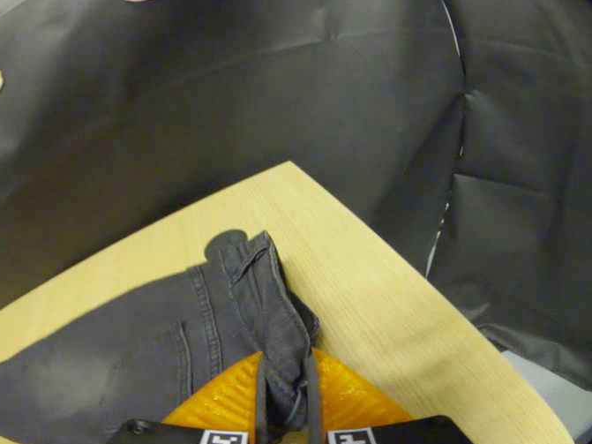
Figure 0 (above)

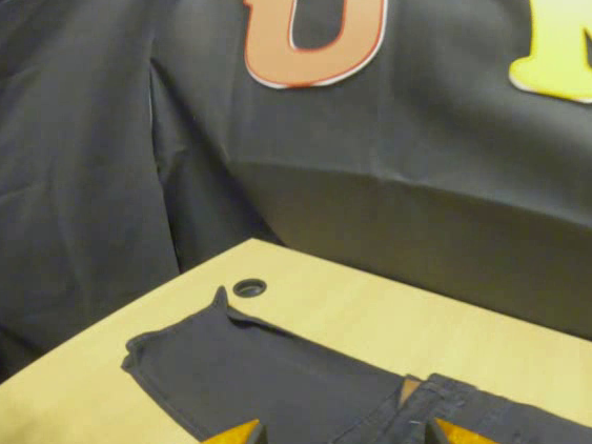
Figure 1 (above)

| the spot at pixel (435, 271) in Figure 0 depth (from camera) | 77.0 cm |
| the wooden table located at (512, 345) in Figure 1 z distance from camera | 34.6 cm |
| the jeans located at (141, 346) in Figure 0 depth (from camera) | 19.2 cm |
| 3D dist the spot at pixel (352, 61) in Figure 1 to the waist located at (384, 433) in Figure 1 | 50.9 cm |
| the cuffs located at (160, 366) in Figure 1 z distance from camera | 35.3 cm |
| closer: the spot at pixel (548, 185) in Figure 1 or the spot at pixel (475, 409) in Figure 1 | the spot at pixel (475, 409) in Figure 1 |
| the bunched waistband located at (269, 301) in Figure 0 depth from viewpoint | 18.3 cm |
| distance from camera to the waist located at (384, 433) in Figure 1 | 22.3 cm |
